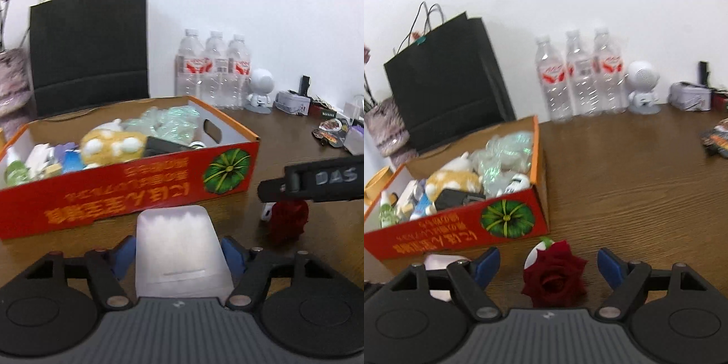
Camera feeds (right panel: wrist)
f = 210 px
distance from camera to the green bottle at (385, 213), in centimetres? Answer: 28.1 cm.
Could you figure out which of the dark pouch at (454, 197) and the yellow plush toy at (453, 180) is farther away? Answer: the yellow plush toy
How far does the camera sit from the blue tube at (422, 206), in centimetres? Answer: 30.6 cm, roughly.
